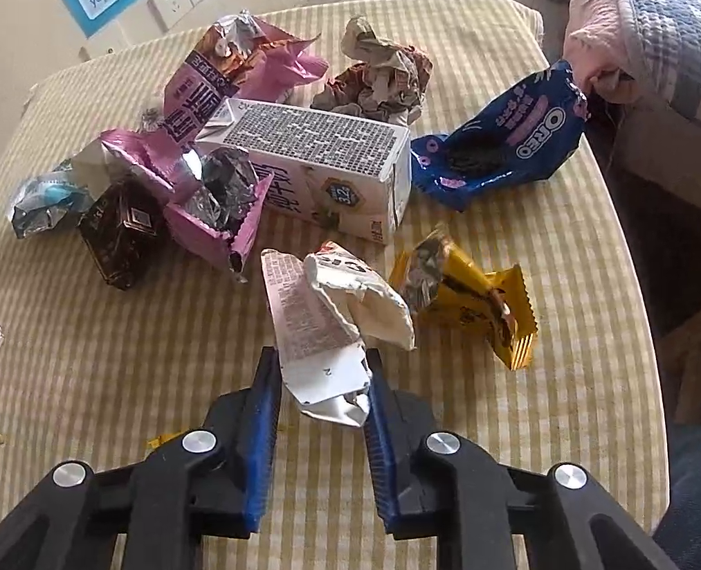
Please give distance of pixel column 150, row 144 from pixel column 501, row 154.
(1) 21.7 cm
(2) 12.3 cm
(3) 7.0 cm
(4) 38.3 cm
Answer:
(1)
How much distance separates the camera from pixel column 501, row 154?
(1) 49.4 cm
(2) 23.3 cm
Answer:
(2)
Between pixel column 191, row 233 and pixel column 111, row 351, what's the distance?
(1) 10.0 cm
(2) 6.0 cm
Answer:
(1)
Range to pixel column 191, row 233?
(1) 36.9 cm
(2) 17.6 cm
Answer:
(2)
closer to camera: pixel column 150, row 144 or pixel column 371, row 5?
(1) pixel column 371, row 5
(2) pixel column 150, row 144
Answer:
(2)
